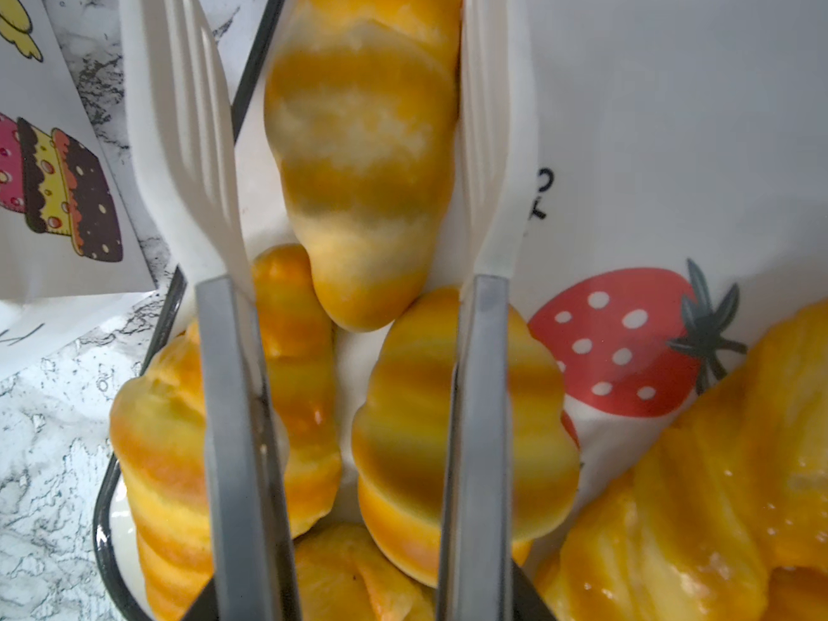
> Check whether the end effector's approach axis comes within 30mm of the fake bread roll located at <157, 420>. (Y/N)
N
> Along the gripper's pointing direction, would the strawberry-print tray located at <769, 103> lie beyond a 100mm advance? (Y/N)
N
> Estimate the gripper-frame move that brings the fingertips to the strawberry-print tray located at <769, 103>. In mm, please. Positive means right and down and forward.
117, -83, 73
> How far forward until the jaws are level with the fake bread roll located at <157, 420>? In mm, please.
41
